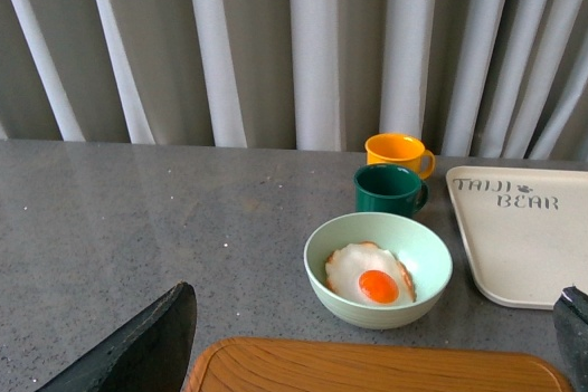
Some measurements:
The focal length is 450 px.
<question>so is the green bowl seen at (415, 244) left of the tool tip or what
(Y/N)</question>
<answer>N</answer>
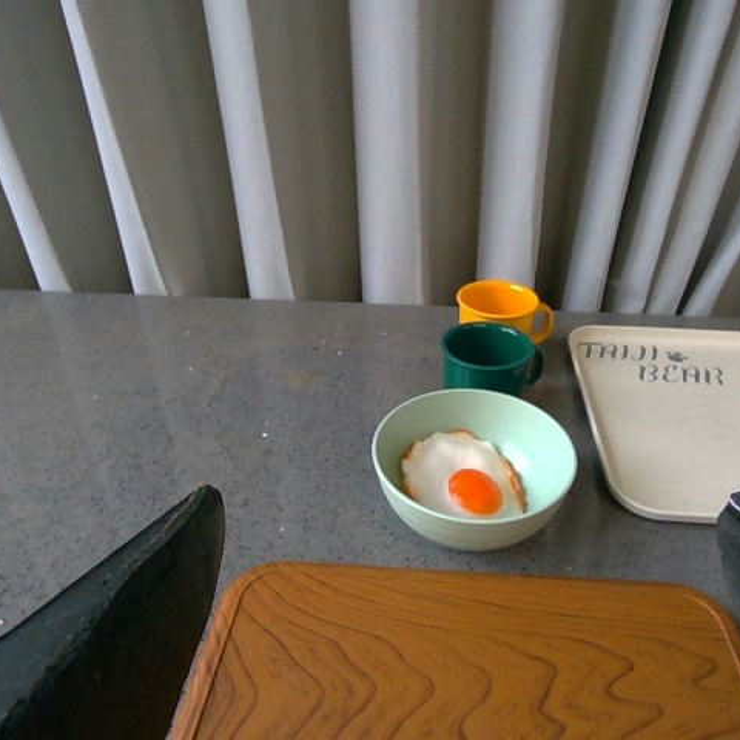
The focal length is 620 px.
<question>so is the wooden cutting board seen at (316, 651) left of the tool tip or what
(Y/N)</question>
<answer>Y</answer>
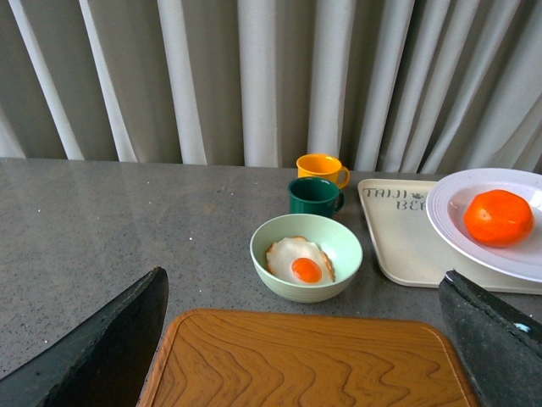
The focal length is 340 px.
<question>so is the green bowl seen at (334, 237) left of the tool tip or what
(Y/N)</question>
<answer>N</answer>
